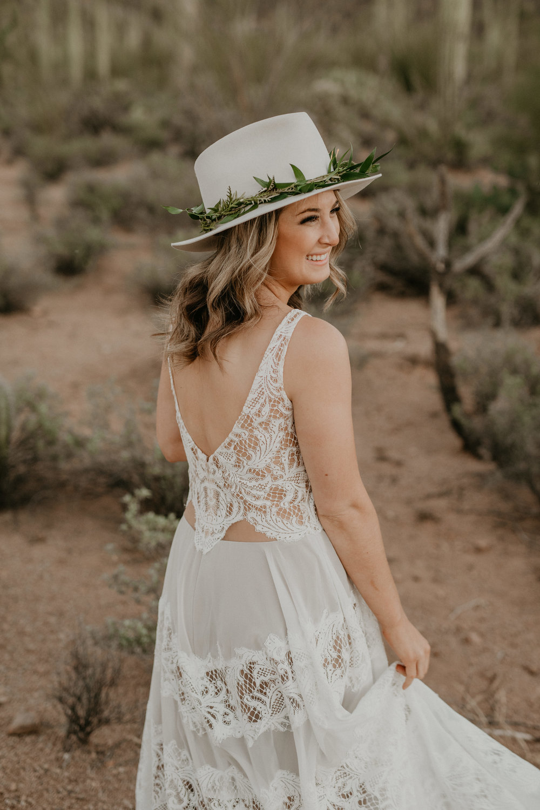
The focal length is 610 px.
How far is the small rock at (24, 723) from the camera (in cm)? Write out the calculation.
Edge pixels: (9, 726), (40, 726)
Real size ≈ 12.4 cm
Size in the image = 40 − 9 = 31 px
Depth = focal length × real size / size in the image = 610 × 12.4 / 31 = 244.0 cm
